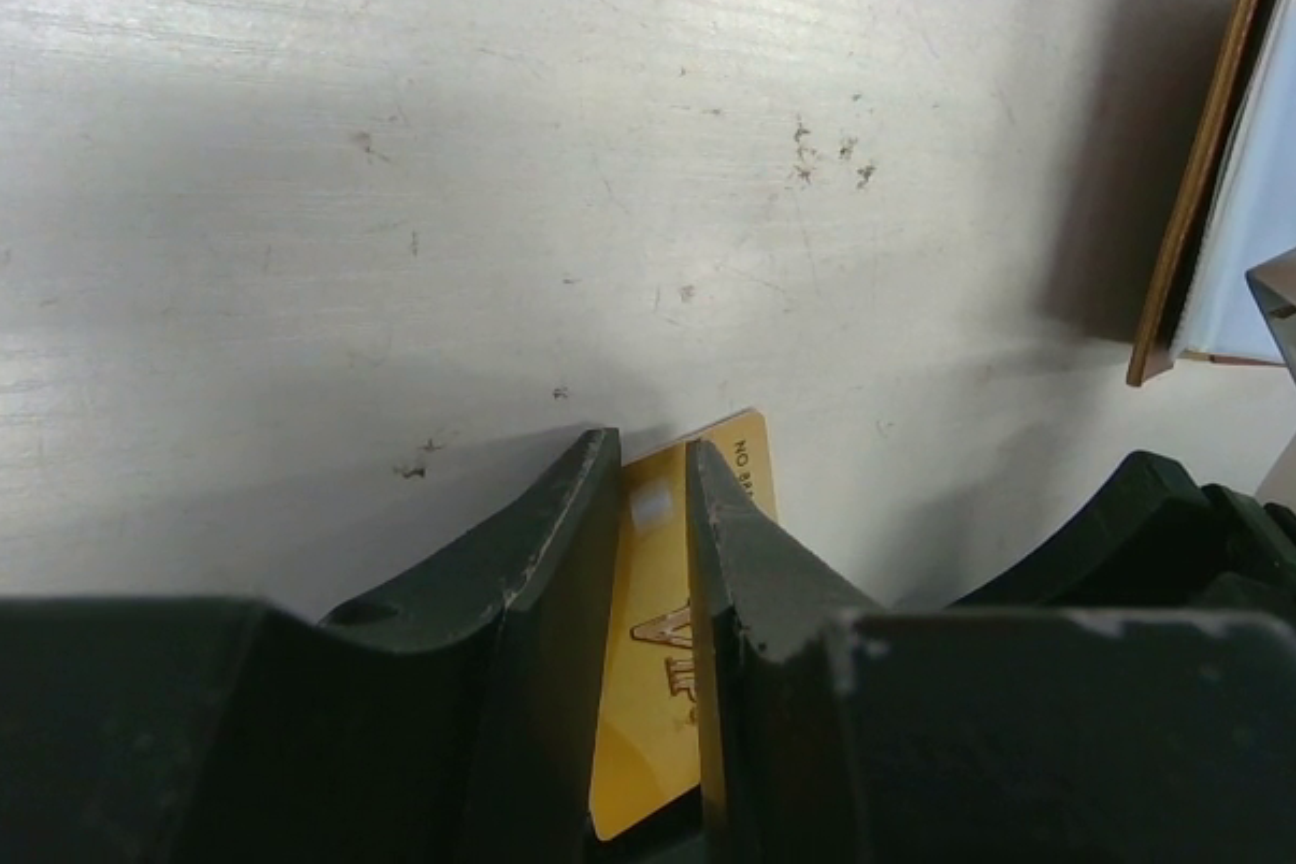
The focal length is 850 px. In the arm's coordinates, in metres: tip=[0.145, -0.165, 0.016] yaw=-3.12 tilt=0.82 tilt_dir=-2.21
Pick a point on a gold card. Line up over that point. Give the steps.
Gold card: pixel (645, 768)
Where the gripper would land: (628, 442)
Gap right in the picture ≈ 0.005 m
Gap up in the picture ≈ -0.077 m
Picture right, in the arm's axes = (cos(yaw), sin(yaw)) = (cos(-3.12), sin(-3.12)) = (-1.000, -0.022)
Picture up, in the arm's axes = (-sin(yaw), cos(yaw)) = (0.022, -1.000)
Move = gap right × picture right + gap up × picture up = 0.005 × (-1.000, -0.022) + (-0.077) × (0.022, -1.000) = (-0.007, 0.077) m
New position = tip + move = (0.145, -0.165) + (-0.007, 0.077) = (0.138, -0.088) m
Length of the move = √((-0.007)² + 0.077²) = 0.077 m
Lined up before moving (within 0.02 m)? 0.077 ≥ 0.02, so no
